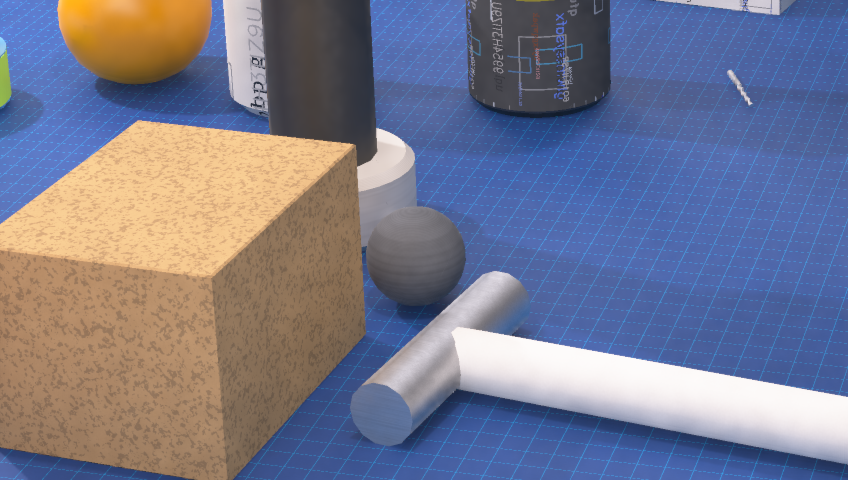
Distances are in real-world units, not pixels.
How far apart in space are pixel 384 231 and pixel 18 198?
0.231 m

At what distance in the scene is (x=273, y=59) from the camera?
1111mm

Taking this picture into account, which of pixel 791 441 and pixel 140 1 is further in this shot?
pixel 140 1

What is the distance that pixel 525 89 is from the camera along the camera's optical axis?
1262 millimetres

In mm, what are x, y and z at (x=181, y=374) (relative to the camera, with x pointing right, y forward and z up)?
(-90, 921, -50)

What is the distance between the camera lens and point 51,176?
1.224 metres

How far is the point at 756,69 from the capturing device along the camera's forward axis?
132.5 centimetres

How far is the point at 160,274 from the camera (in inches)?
35.70

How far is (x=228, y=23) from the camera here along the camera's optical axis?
1.279 meters

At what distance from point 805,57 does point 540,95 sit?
167mm

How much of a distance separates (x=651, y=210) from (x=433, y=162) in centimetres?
12.2

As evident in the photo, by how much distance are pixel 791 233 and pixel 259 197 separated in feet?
0.926

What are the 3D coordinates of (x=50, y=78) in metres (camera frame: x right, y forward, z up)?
(-0.203, 1.354, 0.088)

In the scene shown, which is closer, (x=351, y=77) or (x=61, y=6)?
(x=351, y=77)

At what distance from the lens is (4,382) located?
95.4 centimetres

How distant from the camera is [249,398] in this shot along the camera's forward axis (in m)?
0.943

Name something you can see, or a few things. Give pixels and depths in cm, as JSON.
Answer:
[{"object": "hammer", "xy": [583, 383], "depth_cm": 95.9}]

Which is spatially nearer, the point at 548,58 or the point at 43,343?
the point at 43,343
